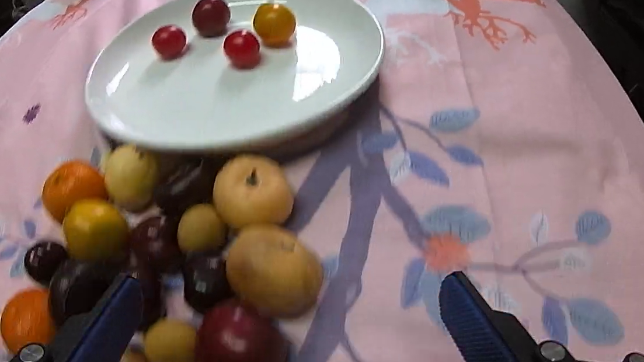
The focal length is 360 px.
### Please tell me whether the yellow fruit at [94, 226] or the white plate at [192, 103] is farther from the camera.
Looks like the white plate.

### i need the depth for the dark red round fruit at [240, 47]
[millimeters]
Looks like 283 mm.

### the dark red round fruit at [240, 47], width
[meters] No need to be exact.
Looks like 0.03 m.

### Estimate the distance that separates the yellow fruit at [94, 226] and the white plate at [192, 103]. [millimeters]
I'd say 137 mm.

